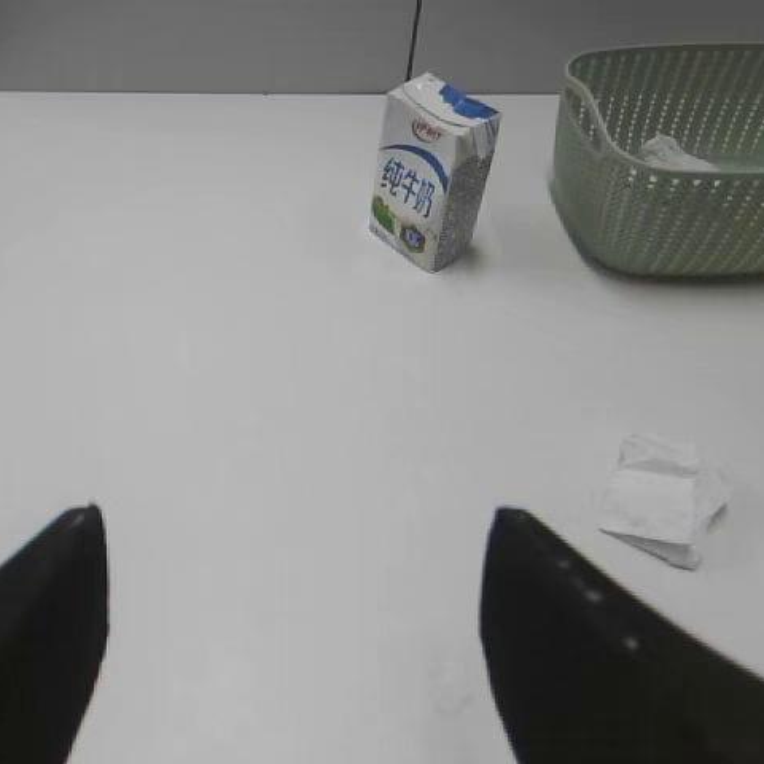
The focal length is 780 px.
If this photo were flipped left-to-right, on which side would the basket at x=642, y=218 appear, right or left?
left
Is the strip of image to the left of the basket at x=642, y=218 wider than the strip to its right?
yes
